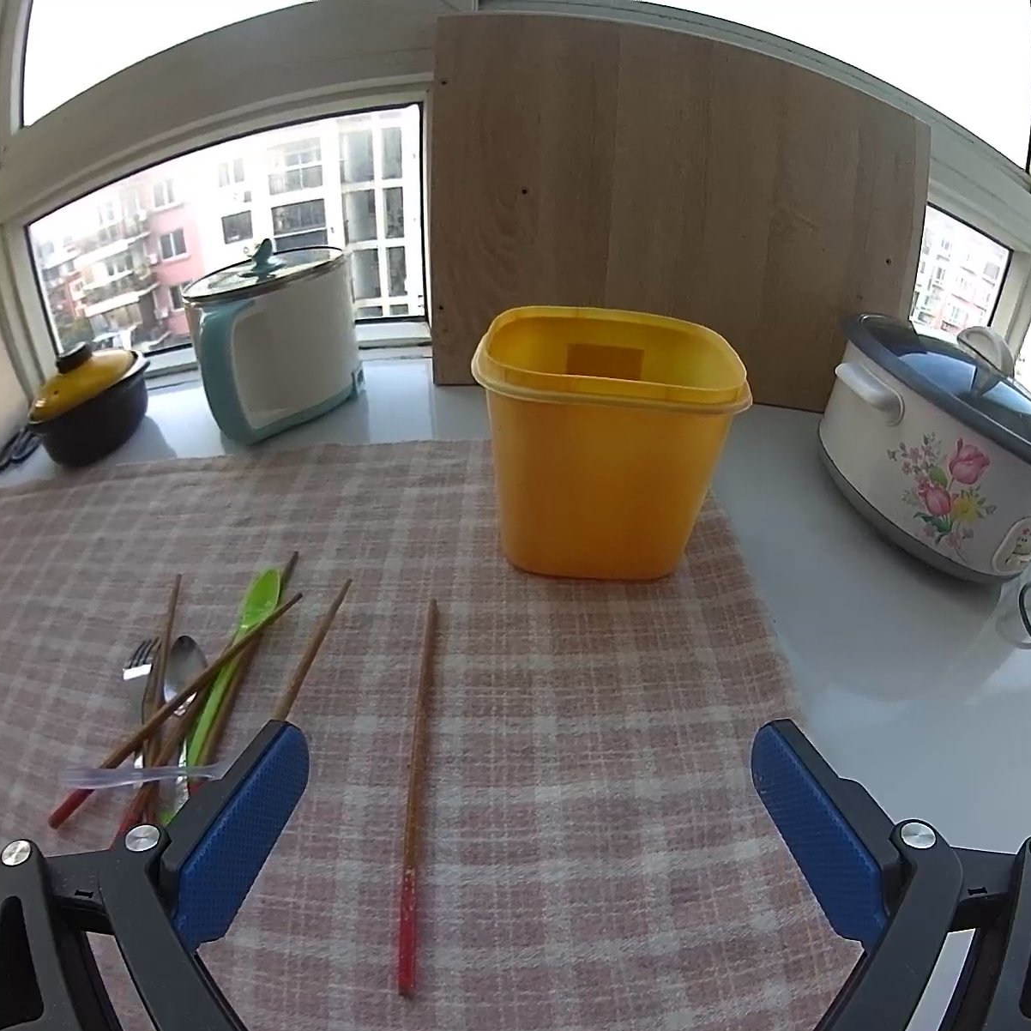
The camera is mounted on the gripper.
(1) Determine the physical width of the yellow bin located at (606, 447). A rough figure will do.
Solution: Roughly 12 centimeters.
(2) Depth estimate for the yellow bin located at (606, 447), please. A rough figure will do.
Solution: Roughly 25 centimeters.
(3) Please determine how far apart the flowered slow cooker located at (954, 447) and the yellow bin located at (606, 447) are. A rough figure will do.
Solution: Roughly 27 centimeters.
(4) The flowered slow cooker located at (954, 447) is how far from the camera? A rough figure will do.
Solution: Roughly 28 centimeters.
